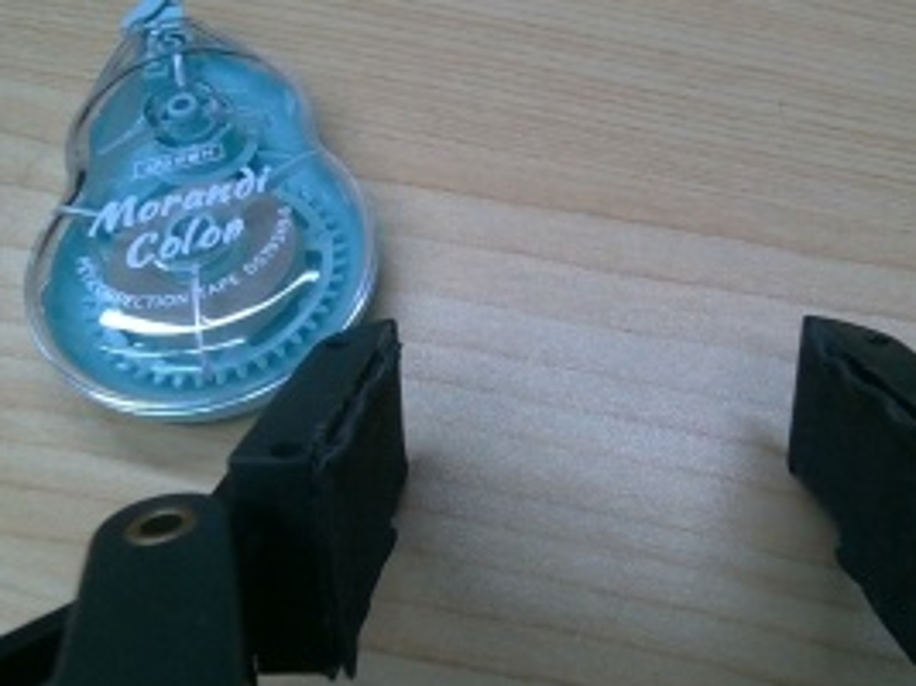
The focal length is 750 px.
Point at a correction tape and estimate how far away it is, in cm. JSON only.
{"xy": [204, 248], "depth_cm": 10.8}
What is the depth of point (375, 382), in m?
0.080
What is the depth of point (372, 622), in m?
0.098
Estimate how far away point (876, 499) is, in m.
0.075
